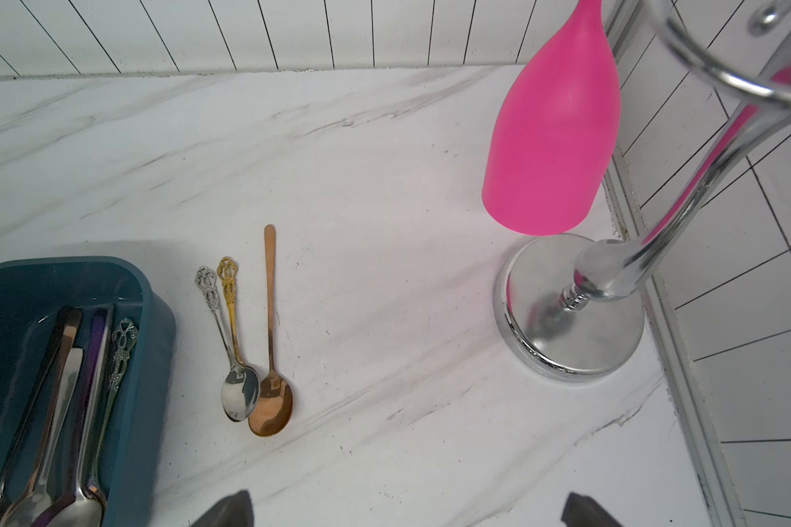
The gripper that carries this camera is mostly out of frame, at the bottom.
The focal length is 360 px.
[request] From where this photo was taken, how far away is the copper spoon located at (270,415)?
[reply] approximately 303 mm
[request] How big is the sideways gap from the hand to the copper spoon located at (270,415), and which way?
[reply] left by 118 mm
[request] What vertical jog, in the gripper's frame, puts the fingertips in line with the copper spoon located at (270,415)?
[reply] down by 120 mm
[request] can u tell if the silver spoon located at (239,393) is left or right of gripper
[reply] left
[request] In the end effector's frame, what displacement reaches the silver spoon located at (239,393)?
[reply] left by 150 mm; down by 112 mm; forward by 187 mm
